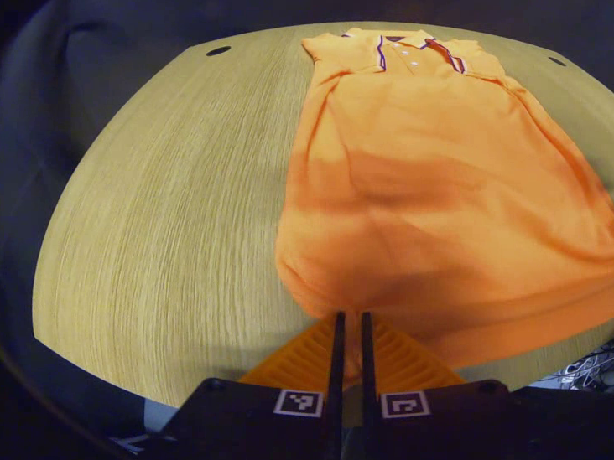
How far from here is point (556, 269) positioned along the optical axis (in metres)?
0.12

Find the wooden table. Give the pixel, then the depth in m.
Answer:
(169, 204), 0.221 m

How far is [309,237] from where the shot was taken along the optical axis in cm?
17.5

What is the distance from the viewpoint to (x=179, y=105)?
0.32 m

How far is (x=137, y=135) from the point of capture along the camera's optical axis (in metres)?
0.30

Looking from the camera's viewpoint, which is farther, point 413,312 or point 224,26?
point 224,26

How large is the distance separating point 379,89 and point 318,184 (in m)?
0.17

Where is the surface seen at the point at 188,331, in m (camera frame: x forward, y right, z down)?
(0.161, -0.084, 0.079)

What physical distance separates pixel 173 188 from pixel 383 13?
25.92 inches

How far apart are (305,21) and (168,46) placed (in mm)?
396

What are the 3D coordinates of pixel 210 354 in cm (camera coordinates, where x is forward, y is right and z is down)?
(15.2, -6.6, 9.2)

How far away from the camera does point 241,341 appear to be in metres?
0.15

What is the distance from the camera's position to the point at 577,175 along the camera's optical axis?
5.87 inches

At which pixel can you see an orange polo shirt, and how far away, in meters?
(438,188), 0.172 meters

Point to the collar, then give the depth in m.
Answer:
(408, 51), 0.316 m

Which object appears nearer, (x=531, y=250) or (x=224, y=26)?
(x=531, y=250)

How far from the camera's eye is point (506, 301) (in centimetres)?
12.7

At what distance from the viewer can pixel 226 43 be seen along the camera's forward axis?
47.7cm

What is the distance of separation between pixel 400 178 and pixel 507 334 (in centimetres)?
14.4

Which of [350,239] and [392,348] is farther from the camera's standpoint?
[350,239]
